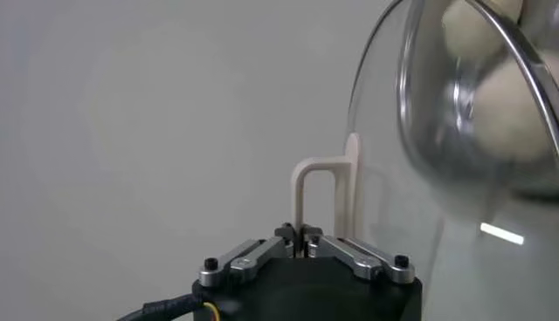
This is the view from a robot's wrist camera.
What's the camera depth reading for the surface at (163, 194)?
Answer:
60.0 centimeters
how far away is the lid handle near (315, 194) from the camera in this shot
Answer:
58.5 centimeters
depth from camera for the surface at (51, 109)
Answer:
57.8 centimeters
How far does the camera sit from the surface at (323, 100)?
Answer:
55.2 centimeters
Give an estimate of the distance between the surface at (51, 109) and the lid handle near (315, 194).
Answer:
56.6 centimeters
depth of the surface at (155, 239)
Answer:
61.8 centimeters
